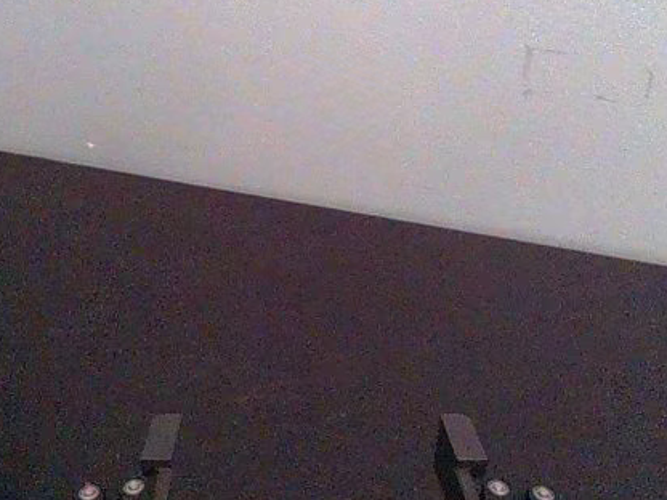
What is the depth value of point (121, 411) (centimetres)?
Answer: 25.8
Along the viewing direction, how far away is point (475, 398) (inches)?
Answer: 11.4
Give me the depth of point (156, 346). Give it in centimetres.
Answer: 28.7
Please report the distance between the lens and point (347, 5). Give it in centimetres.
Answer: 33.0
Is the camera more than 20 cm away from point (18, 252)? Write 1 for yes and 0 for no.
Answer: 1
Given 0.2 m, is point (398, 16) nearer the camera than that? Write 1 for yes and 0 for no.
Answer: 0
